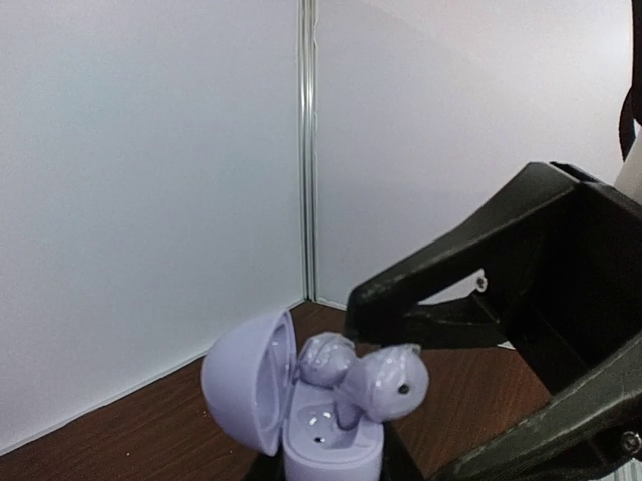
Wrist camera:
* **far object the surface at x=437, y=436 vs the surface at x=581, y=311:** the surface at x=437, y=436
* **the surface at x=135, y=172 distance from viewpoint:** 50 cm
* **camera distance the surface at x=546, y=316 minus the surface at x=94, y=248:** -35 cm
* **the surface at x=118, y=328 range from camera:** 50 cm
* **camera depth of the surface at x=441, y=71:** 65 cm
